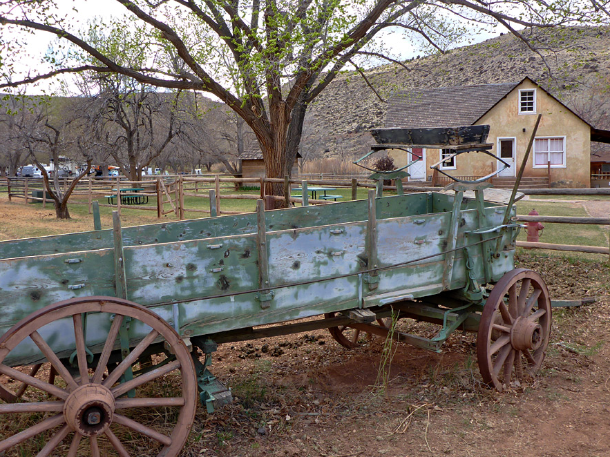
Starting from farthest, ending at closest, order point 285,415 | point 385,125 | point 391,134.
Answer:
point 385,125
point 391,134
point 285,415

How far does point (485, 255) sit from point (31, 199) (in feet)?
81.2

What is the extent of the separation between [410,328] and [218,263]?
328cm

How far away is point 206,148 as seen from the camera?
33.5 meters

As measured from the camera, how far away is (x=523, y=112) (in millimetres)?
25879

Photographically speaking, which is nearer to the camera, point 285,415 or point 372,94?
point 285,415

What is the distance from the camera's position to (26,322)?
2.46 meters

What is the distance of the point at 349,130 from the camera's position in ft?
197

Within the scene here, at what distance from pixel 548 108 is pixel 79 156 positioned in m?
32.7

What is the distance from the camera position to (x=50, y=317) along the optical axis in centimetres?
251

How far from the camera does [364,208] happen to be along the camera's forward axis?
5166mm

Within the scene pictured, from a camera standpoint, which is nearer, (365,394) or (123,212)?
(365,394)

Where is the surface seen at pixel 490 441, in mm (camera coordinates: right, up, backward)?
(1208, -1386, -3372)

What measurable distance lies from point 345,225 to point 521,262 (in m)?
5.15

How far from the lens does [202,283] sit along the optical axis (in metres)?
3.06

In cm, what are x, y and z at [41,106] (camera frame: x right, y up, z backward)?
(-1754, 810, -3272)

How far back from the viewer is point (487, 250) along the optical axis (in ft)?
13.7

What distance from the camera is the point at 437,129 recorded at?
4.36 meters

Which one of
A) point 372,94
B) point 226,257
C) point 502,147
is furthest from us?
point 372,94

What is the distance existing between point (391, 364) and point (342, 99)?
70.0 metres

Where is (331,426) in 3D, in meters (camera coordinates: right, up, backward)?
(0.19, -1.40, -3.61)

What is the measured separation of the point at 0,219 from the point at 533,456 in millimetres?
17345

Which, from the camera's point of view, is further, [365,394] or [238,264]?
[365,394]
